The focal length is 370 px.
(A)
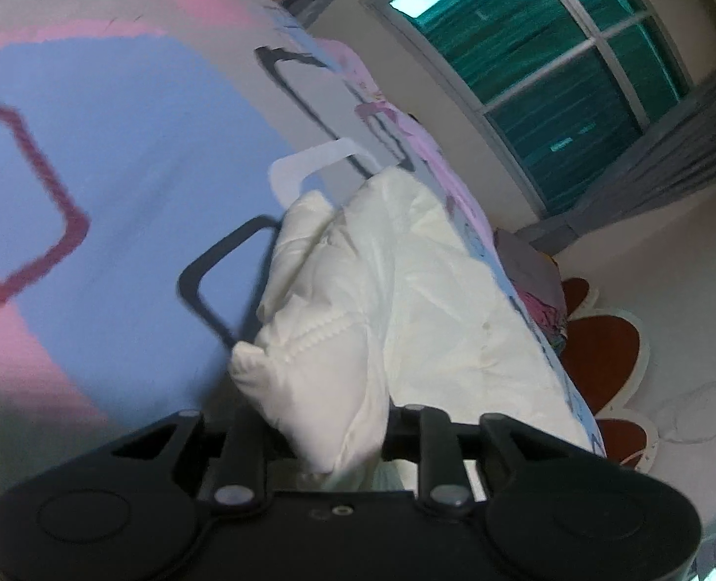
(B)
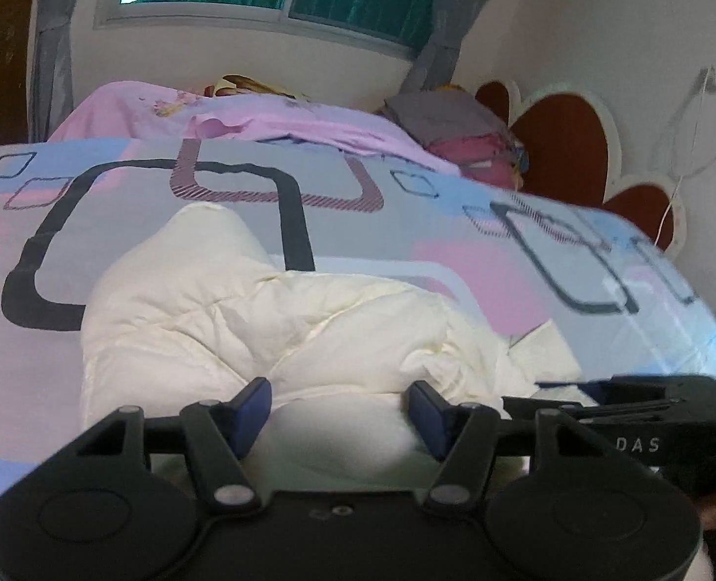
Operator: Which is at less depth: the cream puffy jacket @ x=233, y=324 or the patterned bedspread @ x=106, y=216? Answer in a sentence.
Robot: The cream puffy jacket is in front.
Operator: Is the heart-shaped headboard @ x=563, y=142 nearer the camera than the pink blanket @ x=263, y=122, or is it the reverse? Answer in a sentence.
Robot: That's the pink blanket.
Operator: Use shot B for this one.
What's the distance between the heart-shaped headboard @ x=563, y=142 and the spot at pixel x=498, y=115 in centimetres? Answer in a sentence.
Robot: They're about 43.8 centimetres apart.
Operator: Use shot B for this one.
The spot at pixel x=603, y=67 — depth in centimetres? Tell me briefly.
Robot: Roughly 110.6 centimetres from the viewpoint.
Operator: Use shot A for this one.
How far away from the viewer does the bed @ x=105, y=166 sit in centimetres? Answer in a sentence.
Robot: I'd estimate 14.4 centimetres.
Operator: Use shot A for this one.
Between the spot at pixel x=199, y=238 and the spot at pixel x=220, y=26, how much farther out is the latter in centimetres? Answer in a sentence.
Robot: The spot at pixel x=220, y=26 is farther by 13.2 centimetres.
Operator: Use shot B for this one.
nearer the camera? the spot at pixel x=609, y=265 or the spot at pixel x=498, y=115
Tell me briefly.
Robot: Should be the spot at pixel x=609, y=265.
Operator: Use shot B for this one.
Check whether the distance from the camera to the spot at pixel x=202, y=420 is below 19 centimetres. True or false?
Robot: true
